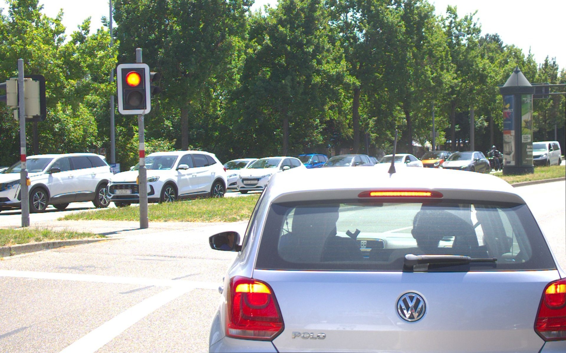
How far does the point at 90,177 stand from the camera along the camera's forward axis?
29281 millimetres

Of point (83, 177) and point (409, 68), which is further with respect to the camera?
point (409, 68)

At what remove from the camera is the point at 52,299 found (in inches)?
419

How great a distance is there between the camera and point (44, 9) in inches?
1461

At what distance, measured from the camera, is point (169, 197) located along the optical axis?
1110 inches

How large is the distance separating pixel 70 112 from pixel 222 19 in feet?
26.5

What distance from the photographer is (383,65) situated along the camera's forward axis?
2355 inches

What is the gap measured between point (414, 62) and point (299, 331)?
5670cm

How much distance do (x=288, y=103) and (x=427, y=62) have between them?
35.8 feet

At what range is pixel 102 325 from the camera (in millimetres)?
8992

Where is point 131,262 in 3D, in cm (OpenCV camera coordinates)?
(-212, 127, 1428)

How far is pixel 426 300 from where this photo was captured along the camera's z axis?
155 inches

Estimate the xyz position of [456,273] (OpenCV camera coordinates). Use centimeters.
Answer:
(69, 39, 394)

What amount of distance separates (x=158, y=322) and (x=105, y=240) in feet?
25.7

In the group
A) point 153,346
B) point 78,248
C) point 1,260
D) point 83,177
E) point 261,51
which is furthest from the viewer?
point 261,51

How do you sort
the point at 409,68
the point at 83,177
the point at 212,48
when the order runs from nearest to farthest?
the point at 83,177 < the point at 212,48 < the point at 409,68

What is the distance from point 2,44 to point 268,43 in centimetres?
1867

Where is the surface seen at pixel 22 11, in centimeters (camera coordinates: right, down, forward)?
(-978, -605, 3814)

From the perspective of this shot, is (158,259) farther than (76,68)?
No

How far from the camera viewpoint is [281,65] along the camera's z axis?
56263mm

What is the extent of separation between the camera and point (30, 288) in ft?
37.7

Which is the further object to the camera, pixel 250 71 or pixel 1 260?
pixel 250 71

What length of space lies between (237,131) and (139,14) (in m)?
17.0
